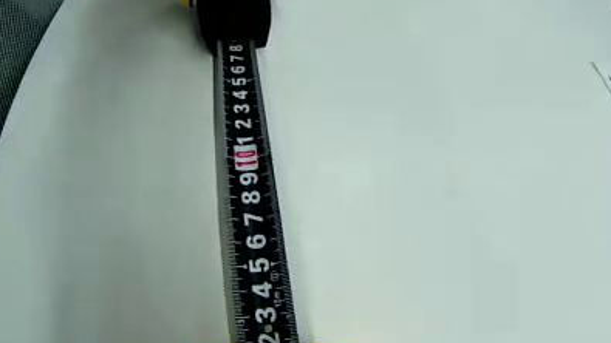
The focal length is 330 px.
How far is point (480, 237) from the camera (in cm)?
14.6
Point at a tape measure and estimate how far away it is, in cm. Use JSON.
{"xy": [257, 269], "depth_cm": 12.7}
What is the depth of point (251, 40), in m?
0.182
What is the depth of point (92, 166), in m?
0.163
